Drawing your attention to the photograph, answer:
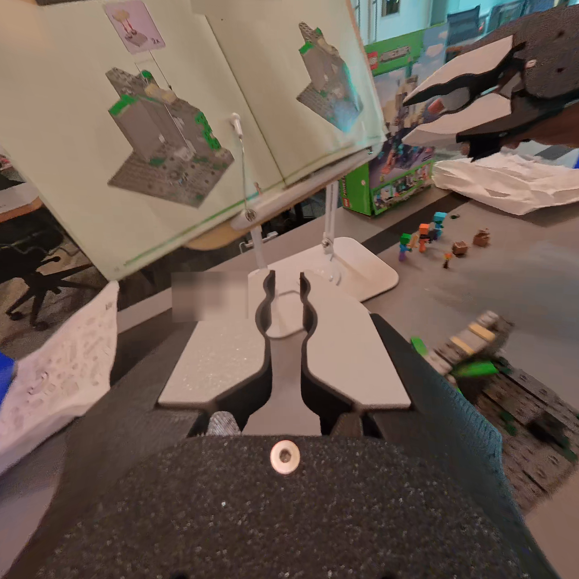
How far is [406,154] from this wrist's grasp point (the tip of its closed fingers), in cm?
48.8

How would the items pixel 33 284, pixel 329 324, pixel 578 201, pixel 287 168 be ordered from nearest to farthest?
pixel 329 324, pixel 287 168, pixel 578 201, pixel 33 284

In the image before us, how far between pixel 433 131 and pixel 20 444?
1.835ft

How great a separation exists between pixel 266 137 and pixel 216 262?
1.709 m

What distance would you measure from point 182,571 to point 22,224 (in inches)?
69.29

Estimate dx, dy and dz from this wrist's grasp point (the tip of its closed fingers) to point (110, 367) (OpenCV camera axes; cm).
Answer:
(-20.1, 9.8, 13.1)

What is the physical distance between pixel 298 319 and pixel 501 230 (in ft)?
1.229

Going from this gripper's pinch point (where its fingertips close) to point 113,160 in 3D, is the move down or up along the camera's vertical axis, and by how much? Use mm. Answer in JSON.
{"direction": "up", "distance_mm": 92}

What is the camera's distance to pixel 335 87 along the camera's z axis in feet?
0.893

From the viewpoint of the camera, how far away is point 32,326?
1.613 metres

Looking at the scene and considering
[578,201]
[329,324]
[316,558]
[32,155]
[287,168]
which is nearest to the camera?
[316,558]

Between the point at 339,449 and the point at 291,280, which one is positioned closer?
the point at 339,449

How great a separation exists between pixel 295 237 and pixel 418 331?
0.312 m

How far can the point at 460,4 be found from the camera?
4144 millimetres

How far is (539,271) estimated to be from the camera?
33.1cm

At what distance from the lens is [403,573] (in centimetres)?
3.6

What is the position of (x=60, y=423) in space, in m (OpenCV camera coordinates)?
(-0.266, 0.155, 0.282)

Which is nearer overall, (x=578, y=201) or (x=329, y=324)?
(x=329, y=324)

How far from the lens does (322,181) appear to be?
0.276 meters

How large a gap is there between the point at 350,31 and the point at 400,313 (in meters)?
0.355

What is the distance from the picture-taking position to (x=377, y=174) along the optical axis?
47.1 centimetres

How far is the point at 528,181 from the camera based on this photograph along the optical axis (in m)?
0.425

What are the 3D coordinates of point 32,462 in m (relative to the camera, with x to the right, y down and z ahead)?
(-0.298, 0.201, 0.282)

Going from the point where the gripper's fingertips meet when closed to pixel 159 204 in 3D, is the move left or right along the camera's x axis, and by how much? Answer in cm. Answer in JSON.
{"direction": "left", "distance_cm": 10.9}

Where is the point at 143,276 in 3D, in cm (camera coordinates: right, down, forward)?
(-115.6, -9.9, 192.6)

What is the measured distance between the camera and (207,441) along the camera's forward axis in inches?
2.02
